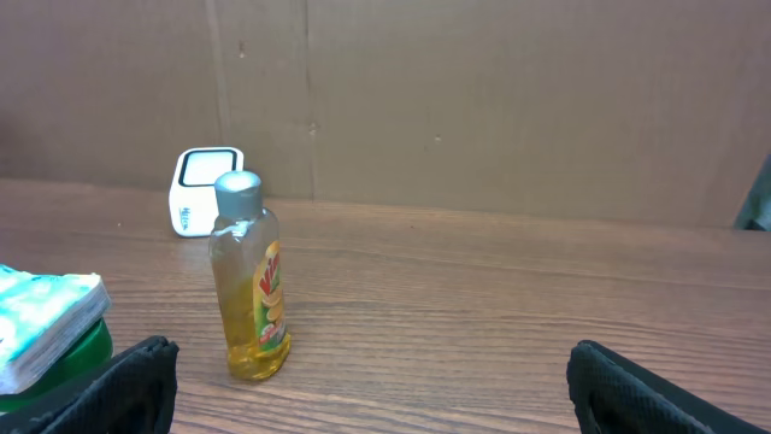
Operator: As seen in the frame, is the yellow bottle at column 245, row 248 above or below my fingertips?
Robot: Above.
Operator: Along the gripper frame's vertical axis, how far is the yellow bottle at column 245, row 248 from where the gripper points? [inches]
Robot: Down 2.5 inches.
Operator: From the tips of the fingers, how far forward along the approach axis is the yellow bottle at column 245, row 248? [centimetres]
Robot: 16.6 centimetres.
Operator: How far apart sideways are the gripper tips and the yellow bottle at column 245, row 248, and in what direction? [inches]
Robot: Left 3.8 inches.
